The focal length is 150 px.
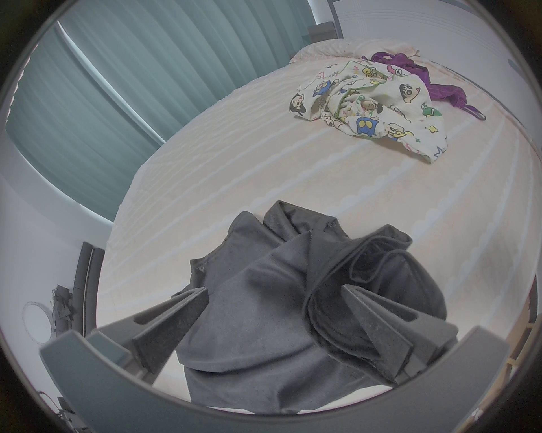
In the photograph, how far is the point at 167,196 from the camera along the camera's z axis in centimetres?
39.0

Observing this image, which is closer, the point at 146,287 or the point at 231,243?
the point at 231,243

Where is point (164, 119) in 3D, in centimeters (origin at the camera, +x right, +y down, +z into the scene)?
(-96.0, -88.1, 98.7)

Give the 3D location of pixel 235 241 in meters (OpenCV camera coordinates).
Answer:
(-0.046, 0.032, 0.185)

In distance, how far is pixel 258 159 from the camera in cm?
28.3

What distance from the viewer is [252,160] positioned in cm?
29.0

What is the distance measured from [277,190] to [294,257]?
12.6 cm

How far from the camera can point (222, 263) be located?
0.596 ft

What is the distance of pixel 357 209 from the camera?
16.5cm

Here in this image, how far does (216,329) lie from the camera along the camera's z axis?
0.127 meters

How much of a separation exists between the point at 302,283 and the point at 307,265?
0.056 feet

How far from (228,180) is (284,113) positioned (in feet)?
0.803

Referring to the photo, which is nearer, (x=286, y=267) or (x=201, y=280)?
(x=286, y=267)

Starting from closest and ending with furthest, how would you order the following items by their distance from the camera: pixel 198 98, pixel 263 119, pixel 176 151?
pixel 263 119 → pixel 176 151 → pixel 198 98

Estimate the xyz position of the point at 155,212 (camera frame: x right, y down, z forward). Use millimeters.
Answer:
(-360, -12, 383)

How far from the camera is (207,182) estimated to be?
323 millimetres

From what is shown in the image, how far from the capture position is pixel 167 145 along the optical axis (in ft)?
2.589

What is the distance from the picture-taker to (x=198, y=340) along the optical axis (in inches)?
5.21

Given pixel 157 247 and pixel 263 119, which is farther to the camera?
pixel 263 119

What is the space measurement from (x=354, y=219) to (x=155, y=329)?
0.196 metres

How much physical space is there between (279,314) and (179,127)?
1606mm

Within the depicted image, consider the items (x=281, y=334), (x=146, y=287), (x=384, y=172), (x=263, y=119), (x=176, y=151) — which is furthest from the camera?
(x=176, y=151)

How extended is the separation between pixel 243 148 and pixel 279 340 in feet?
1.180
